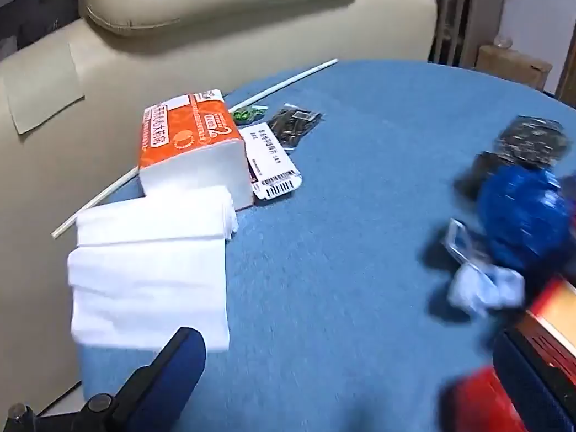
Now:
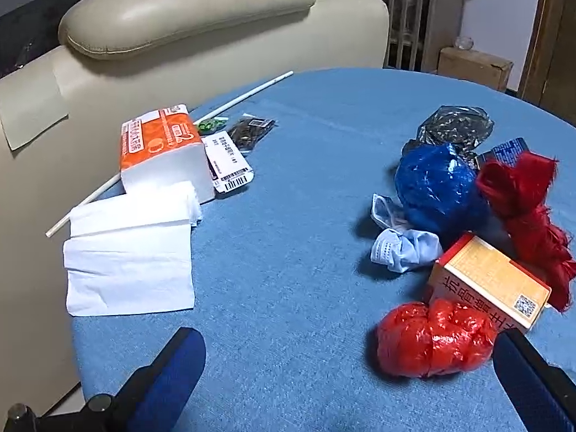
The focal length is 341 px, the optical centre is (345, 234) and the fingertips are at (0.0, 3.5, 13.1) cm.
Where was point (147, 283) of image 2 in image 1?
[168, 313]
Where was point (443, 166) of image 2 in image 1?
[539, 198]
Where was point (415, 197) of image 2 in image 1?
[506, 231]
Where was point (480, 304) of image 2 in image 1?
[571, 366]
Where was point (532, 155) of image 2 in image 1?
out of view
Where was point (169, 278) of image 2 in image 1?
[196, 309]
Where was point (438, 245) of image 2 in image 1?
[523, 288]
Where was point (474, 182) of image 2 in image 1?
[570, 217]
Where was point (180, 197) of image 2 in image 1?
[213, 206]
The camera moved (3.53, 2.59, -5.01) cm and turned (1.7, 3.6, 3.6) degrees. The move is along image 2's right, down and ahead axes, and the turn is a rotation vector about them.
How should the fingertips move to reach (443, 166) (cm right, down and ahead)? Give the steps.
Same point in image 1: (539, 198)
Lens distortion: too large to triangulate
Depth: about 24.5 cm
Right of the camera: about 7.4 cm
Down from the camera: about -5.0 cm
From the fingertips = (right, down, depth) - fingertips = (7.4, -5.0, 24.5) - (0.0, 3.5, 13.1) = (7.4, -8.5, 11.4) cm
Between the fingers? no
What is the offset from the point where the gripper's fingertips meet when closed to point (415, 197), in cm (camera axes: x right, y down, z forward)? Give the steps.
Same point in image 1: (506, 231)
Lens distortion: too large to triangulate
Depth: about 25.9 cm
Right of the camera: about 5.5 cm
Down from the camera: about -2.9 cm
From the fingertips = (right, down, depth) - fingertips = (5.5, -2.9, 25.9) - (0.0, 3.5, 13.1) = (5.5, -6.4, 12.8) cm
Between the fingers? no
